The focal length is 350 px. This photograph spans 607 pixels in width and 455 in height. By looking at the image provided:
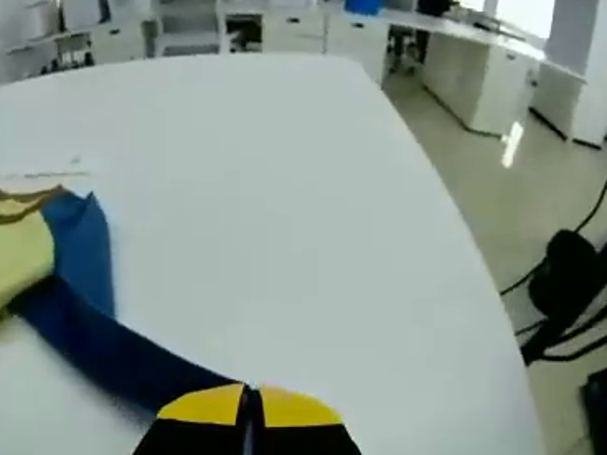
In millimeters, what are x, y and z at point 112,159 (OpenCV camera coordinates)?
(-253, -94, 414)

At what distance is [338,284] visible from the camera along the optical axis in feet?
0.941

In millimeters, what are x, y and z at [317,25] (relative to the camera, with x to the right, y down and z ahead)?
(135, -1265, 1947)

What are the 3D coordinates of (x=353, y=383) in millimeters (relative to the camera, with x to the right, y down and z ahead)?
(37, 105, 221)

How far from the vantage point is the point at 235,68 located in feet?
2.409

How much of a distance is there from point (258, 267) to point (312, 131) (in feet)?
0.899

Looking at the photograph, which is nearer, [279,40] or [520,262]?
[520,262]

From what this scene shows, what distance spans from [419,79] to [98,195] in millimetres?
3849

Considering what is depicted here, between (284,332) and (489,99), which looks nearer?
(284,332)

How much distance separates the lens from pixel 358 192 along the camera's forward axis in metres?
0.387

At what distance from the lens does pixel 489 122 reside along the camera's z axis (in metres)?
2.468

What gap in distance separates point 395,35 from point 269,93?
3.861 m

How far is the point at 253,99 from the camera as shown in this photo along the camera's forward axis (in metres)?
0.581

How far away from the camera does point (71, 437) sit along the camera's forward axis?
160 mm

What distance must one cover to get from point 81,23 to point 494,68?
9.861 ft

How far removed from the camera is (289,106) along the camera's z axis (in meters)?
0.567

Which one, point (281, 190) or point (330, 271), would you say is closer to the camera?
point (330, 271)

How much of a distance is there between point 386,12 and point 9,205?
2.883m

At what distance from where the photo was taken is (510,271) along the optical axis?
4.699ft

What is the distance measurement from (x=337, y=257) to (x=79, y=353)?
0.225 metres

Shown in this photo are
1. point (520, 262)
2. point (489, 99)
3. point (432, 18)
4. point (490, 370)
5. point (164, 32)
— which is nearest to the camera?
point (490, 370)

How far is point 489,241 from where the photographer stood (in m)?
1.578

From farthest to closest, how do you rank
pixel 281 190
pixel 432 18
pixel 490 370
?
1. pixel 432 18
2. pixel 281 190
3. pixel 490 370
